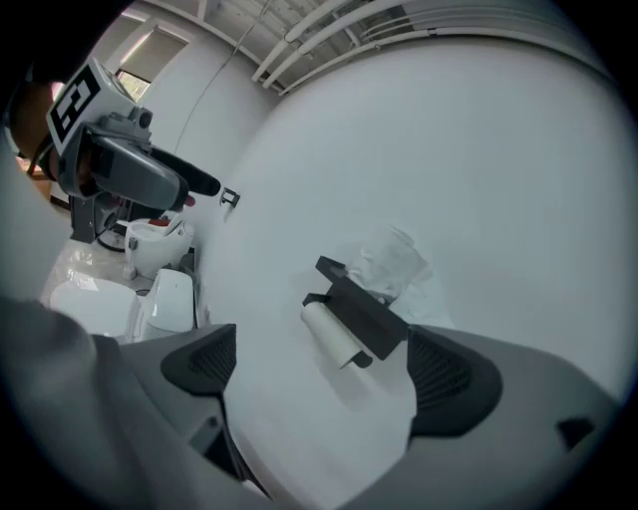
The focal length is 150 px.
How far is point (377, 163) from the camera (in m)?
0.320
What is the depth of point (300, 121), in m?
0.708
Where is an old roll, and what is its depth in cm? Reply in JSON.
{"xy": [329, 334], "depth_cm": 19.6}
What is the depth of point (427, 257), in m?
0.214
